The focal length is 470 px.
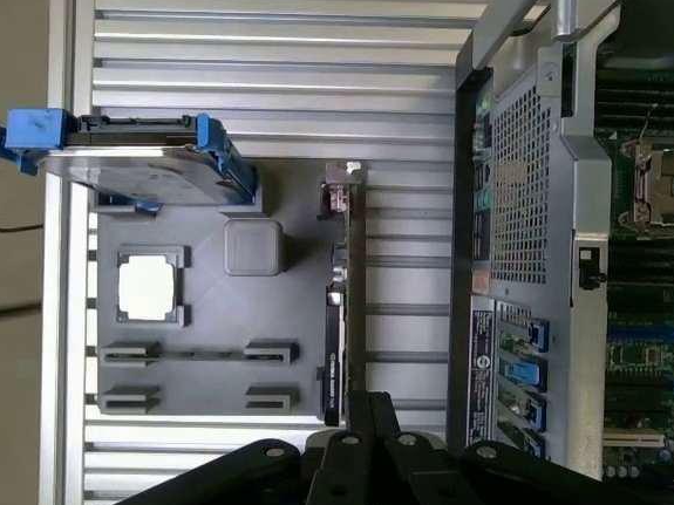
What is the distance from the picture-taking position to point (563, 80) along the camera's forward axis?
23.0 cm

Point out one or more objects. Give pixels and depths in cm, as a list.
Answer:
- GPU (342,294): 30.2 cm

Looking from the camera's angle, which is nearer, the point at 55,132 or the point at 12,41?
the point at 55,132

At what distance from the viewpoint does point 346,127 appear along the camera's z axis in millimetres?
382

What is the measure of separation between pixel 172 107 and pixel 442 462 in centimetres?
36.3

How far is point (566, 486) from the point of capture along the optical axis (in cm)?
9.1

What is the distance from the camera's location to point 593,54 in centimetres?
22.8

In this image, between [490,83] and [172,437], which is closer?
[490,83]

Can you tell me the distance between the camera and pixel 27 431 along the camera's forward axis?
1.173 m

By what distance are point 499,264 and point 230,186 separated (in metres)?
0.183

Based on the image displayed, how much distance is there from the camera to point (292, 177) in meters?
0.375

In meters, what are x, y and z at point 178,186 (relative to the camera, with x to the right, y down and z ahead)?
(-0.101, -0.042, 0.297)

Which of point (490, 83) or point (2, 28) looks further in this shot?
point (2, 28)

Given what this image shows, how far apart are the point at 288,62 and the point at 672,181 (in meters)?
0.318

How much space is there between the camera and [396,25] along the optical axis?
1.262ft

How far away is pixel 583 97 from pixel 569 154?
0.111 ft

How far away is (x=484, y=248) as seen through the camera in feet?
1.100

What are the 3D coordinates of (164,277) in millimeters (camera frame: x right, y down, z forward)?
(-133, 19, 356)
